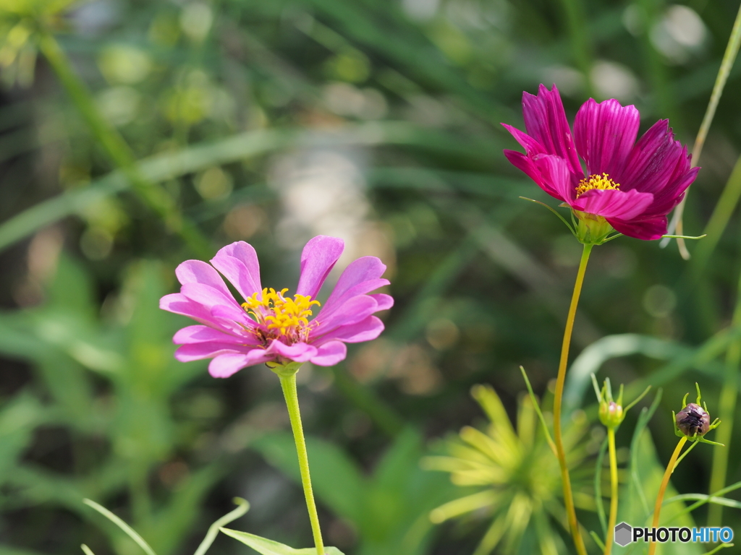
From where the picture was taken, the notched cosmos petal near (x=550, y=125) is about twenty-seven centimetres away.
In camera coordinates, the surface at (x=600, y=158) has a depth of twenty-eight centimetres.
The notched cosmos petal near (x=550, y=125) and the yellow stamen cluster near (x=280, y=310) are eight centimetres apart.
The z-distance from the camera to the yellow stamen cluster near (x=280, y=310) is twenty-seven centimetres.
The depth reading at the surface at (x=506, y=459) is thirty-six centimetres.
